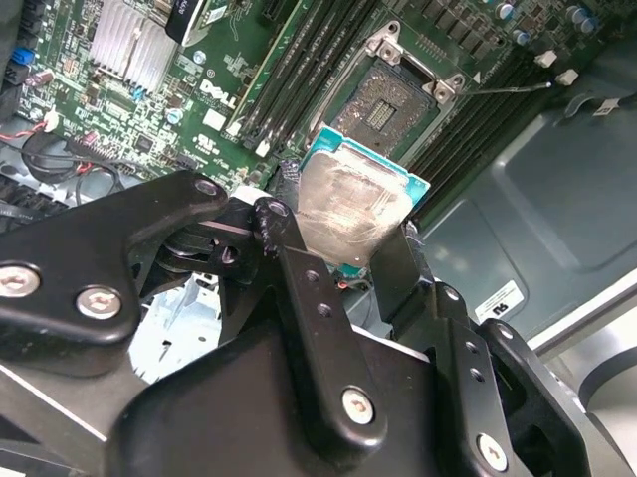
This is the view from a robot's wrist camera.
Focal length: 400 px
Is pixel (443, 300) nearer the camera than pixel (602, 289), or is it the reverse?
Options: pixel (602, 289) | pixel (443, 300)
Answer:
pixel (443, 300)
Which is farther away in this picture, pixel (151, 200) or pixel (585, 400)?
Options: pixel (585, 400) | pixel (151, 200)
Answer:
pixel (585, 400)
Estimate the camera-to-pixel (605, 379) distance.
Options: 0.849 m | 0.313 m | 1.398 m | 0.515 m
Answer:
0.313 m
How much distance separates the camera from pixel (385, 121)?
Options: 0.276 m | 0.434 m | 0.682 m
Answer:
0.276 m
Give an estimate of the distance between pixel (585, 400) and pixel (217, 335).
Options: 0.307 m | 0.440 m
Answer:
0.307 m
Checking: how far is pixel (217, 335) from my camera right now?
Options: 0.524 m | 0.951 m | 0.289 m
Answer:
0.289 m
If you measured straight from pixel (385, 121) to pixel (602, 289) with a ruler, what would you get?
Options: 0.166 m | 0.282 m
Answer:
0.166 m
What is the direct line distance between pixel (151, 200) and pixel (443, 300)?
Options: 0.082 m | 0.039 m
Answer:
0.082 m
